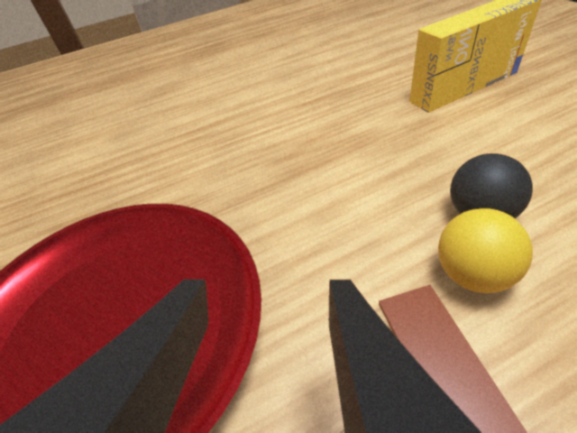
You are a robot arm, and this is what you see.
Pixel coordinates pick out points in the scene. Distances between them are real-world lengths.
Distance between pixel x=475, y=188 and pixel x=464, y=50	13.9 cm
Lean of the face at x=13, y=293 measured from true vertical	62°
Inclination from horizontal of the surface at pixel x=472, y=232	30°
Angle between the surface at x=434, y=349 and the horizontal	0°
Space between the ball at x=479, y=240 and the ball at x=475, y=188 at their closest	0.5 cm
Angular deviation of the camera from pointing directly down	44°
